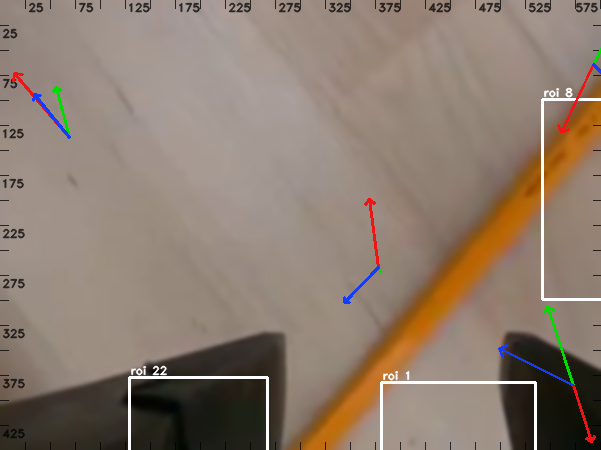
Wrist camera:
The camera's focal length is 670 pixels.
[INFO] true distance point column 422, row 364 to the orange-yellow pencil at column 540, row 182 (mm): 51
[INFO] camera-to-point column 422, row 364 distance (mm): 158
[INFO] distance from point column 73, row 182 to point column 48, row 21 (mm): 40
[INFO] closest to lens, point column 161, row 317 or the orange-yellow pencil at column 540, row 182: orange-yellow pencil at column 540, row 182
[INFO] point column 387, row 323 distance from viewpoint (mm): 160
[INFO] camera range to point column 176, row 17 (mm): 163
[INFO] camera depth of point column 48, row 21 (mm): 170
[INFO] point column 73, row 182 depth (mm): 174
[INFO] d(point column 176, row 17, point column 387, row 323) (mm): 89
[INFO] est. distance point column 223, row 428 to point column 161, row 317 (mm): 105
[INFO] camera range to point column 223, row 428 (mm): 71
